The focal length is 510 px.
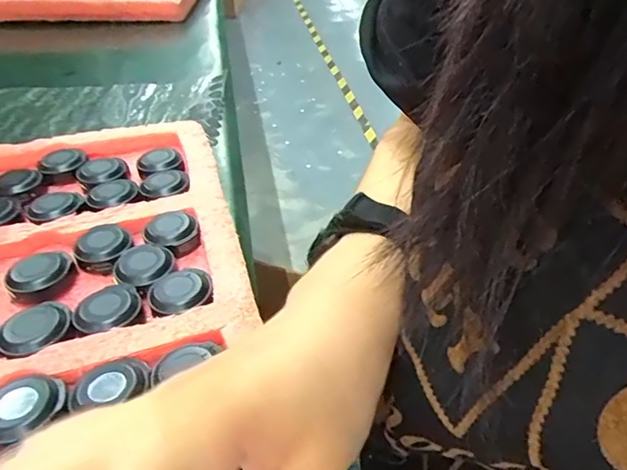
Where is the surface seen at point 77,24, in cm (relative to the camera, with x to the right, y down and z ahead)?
(-30.7, -27.4, 68.9)

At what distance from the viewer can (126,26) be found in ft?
2.248

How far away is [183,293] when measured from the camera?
0.799 feet

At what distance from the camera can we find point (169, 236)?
0.922 ft

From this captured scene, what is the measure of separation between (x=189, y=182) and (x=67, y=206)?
7.0 cm

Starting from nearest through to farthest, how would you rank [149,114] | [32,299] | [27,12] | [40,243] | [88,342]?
[88,342] < [32,299] < [40,243] < [149,114] < [27,12]

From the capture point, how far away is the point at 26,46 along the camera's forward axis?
0.704 m

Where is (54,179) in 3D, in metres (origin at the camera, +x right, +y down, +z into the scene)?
(-0.166, -0.036, 0.340)

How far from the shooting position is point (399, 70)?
0.880 ft

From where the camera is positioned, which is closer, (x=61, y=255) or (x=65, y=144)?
(x=61, y=255)

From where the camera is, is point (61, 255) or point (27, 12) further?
point (27, 12)

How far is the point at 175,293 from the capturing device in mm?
244

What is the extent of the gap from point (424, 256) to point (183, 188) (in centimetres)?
18.7

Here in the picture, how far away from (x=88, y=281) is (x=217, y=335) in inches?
3.54

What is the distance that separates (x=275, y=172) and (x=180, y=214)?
59.90 inches

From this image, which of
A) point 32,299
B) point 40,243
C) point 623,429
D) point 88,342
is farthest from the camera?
point 40,243

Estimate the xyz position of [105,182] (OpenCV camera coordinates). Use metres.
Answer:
(-0.128, -0.032, 0.326)

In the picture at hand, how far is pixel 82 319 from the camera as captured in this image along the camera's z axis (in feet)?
0.777

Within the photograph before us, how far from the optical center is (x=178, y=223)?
28.7 centimetres

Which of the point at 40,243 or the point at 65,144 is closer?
the point at 40,243

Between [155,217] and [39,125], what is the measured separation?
237 mm

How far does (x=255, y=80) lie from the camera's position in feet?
8.076

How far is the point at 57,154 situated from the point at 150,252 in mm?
135
